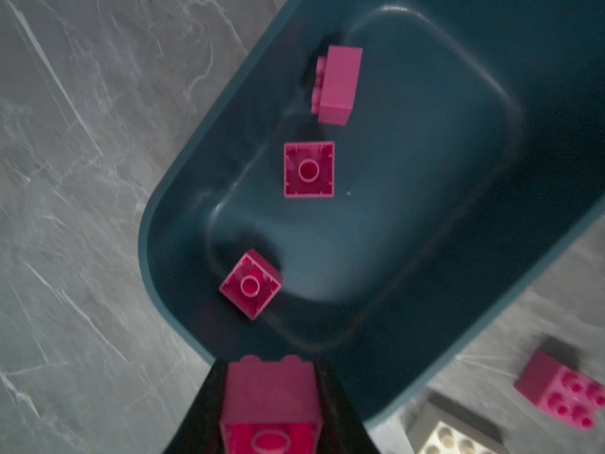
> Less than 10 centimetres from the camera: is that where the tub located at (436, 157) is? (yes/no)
no
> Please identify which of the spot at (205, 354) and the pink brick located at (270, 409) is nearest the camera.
pink brick located at (270, 409)
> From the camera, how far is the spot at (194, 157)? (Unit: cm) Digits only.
12.7
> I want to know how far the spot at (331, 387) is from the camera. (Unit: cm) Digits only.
7.7
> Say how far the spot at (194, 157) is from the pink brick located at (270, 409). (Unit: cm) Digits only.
11.0
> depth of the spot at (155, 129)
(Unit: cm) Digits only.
18.5
